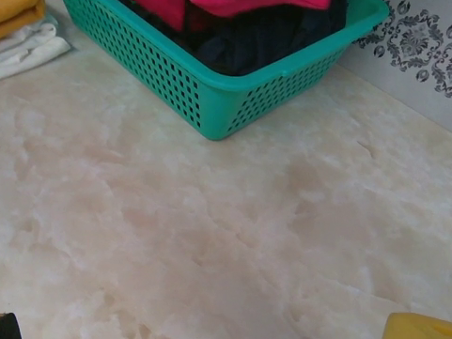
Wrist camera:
To lose sight of the folded white cloth at (3, 53) as quickly as possible by panning, which way should the camera go, right or left?
right
Should a person facing the camera turn left to look at the folded white cloth at (3, 53)?
no
